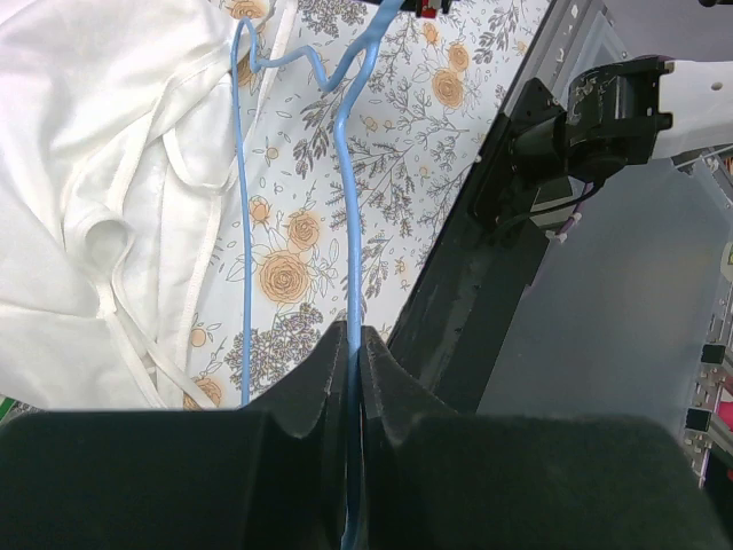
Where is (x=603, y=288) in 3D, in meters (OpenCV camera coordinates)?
(0.308, 0.011, 0.560)

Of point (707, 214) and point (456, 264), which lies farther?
point (707, 214)

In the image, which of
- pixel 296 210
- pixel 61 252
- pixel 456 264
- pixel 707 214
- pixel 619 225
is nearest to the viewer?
pixel 61 252

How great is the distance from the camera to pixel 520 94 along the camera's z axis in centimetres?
50.5

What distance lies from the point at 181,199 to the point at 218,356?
0.114m

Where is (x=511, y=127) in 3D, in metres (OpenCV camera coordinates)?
(0.167, -0.164, 0.484)

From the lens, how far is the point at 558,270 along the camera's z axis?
51.8cm

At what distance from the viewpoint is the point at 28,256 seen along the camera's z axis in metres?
0.245

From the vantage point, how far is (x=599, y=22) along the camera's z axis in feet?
1.947

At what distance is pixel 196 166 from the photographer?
0.322m

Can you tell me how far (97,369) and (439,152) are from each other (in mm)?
342

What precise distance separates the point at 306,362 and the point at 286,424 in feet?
0.121

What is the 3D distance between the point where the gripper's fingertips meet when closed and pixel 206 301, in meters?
0.201

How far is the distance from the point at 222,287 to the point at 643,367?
56.0cm

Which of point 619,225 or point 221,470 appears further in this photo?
point 619,225

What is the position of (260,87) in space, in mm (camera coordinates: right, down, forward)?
(-76, -150, 351)

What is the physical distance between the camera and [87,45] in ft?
0.873

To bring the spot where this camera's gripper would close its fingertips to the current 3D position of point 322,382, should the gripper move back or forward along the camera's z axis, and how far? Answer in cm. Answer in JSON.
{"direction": "back", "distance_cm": 5.5}

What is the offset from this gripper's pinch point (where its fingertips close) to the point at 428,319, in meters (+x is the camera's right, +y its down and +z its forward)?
(0.068, 0.019, 0.269)

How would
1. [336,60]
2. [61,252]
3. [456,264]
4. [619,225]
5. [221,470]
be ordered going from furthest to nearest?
1. [619,225]
2. [456,264]
3. [336,60]
4. [61,252]
5. [221,470]

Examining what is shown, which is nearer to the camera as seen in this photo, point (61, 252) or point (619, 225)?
point (61, 252)

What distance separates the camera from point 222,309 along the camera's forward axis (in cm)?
32.5

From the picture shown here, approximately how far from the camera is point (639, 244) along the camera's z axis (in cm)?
60.9

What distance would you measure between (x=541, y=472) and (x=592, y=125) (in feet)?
1.338

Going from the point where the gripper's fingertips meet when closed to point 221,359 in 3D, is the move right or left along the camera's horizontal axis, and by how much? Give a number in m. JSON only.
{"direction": "left", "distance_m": 0.096}

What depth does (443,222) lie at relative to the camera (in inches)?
17.12

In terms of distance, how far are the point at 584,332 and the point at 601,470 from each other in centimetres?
56.7
